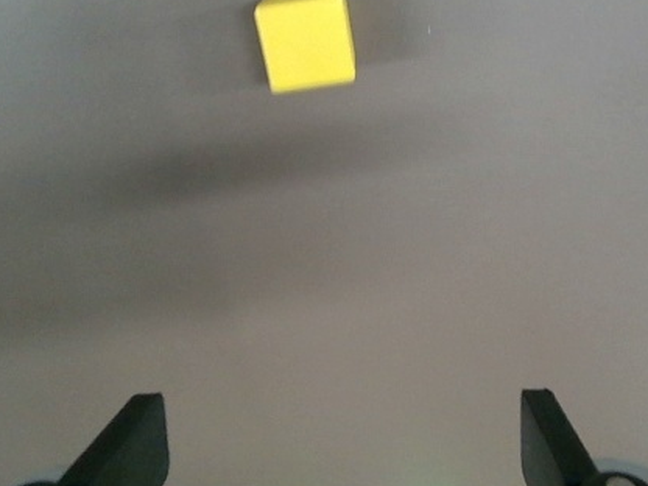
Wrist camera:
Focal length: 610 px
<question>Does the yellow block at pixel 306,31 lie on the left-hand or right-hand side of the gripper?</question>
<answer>Left</answer>
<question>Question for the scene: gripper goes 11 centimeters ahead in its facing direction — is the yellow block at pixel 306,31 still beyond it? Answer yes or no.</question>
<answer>Yes</answer>
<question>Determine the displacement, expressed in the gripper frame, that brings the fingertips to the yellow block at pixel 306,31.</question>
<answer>Left 3.3 centimeters; up 12.4 centimeters; forward 20.2 centimeters</answer>
